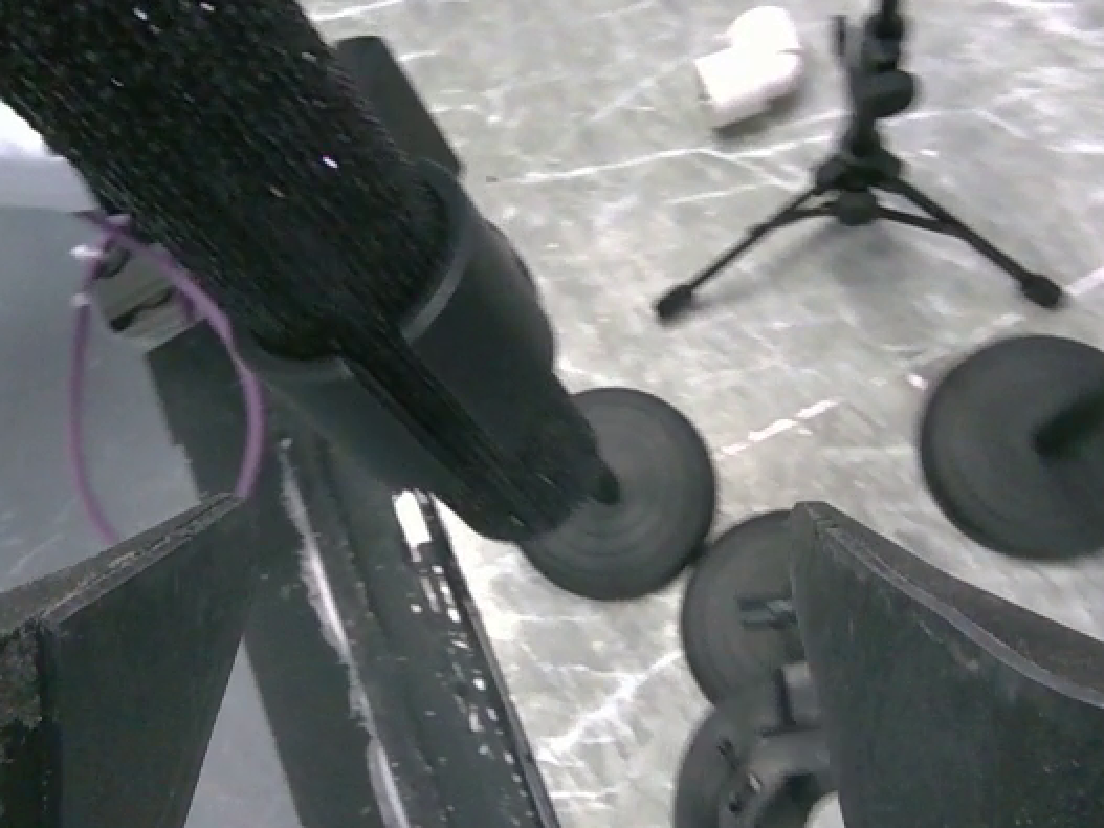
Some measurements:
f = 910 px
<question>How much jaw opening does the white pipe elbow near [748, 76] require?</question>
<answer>roughly 6.0 centimetres</answer>
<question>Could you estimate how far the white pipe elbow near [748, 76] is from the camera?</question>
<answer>roughly 48.8 centimetres</answer>
